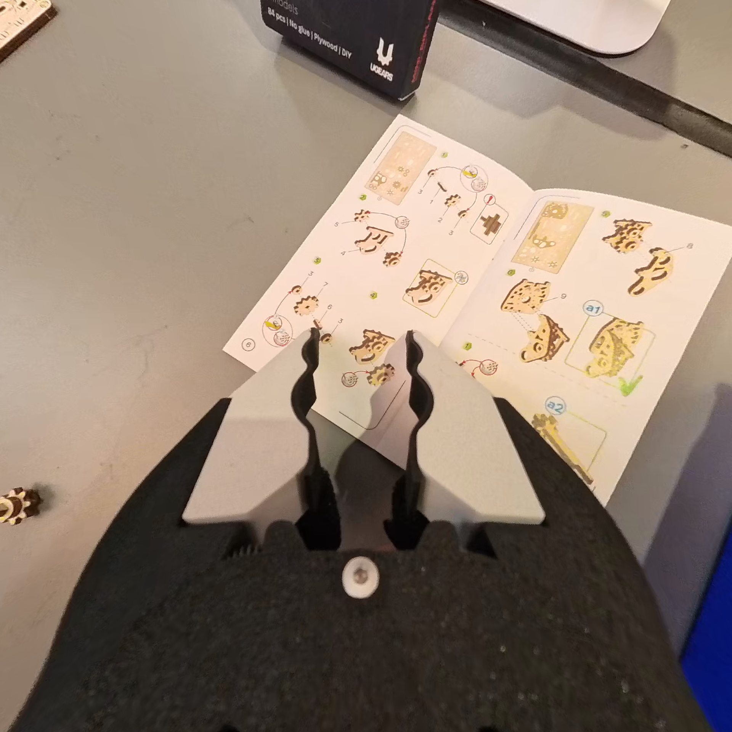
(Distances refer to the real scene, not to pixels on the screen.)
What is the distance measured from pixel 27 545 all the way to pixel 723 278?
36.2cm

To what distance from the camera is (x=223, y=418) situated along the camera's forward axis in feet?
0.28

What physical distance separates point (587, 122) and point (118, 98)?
0.892 feet

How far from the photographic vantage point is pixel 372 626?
0.145ft

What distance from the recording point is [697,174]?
17.3 centimetres

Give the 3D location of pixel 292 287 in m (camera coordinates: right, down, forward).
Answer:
(-0.038, -0.041, 0.159)

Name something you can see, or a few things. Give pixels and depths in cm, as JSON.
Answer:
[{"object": "black product box", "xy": [352, 43], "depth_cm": 16.1}, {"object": "open instruction booklet", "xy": [495, 285], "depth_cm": 15.8}]

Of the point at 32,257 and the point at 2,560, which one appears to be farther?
the point at 32,257

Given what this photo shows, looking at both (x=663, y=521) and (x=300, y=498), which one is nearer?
(x=300, y=498)

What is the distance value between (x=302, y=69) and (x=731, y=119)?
9.94 inches

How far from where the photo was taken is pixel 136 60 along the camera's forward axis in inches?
7.16

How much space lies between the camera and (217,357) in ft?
0.50

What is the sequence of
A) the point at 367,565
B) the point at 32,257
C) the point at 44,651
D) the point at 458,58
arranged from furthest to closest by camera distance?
1. the point at 458,58
2. the point at 32,257
3. the point at 44,651
4. the point at 367,565

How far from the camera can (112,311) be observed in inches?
6.13

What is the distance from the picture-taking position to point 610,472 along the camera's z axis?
14.4 cm

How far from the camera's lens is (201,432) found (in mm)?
82

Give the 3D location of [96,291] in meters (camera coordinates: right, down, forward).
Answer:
(-0.138, -0.038, 0.157)

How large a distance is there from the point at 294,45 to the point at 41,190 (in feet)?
0.55
